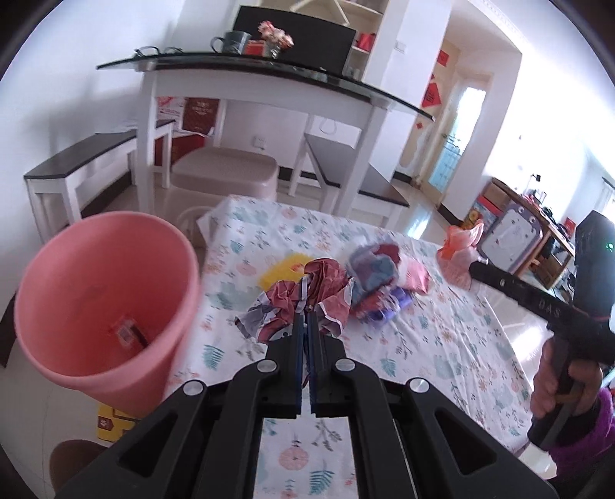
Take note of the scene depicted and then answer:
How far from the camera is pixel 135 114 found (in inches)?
39.36

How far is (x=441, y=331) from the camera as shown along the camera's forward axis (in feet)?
0.945

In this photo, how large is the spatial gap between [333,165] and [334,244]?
1.979ft

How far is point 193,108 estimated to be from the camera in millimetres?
1223

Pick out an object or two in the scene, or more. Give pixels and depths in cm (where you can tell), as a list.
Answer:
- crumpled red patterned wrapper (308, 296): 14.6 cm
- beige stool (227, 173): 52.0 cm
- yellow foam net (283, 271)
- floral tablecloth (442, 338): 27.8 cm
- white glass-topped desk (265, 96)
- pink bin (100, 307)

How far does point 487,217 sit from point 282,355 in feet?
8.610

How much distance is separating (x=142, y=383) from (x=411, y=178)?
3655mm

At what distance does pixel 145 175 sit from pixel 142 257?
1.401ft

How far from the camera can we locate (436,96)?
7.402ft

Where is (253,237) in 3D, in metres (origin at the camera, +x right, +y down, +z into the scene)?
(-0.075, -0.033, 0.330)

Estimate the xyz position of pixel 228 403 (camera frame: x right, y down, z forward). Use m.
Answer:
(-0.022, 0.042, 0.057)

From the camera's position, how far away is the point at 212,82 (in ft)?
1.345

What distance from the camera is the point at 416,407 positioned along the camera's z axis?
0.181 ft

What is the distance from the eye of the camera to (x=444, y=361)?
0.806 ft

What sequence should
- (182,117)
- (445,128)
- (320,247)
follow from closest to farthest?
(320,247), (182,117), (445,128)

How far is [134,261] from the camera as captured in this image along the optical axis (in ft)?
0.853

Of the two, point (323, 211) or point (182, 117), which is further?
point (182, 117)

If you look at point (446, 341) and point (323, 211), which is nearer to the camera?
point (446, 341)
